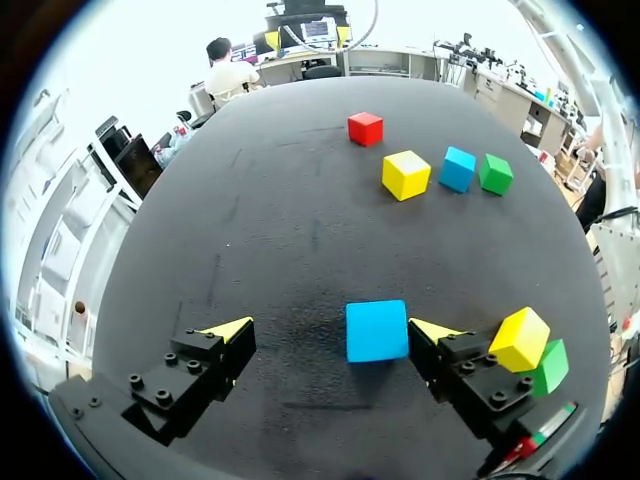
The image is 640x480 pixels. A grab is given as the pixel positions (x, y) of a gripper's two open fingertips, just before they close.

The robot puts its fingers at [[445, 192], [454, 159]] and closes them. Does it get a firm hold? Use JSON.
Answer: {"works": true}

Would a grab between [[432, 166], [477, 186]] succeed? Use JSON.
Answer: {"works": true}

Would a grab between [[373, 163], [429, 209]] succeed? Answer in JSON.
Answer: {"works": true}

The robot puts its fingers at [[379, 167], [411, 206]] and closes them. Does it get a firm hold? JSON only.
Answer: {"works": true}

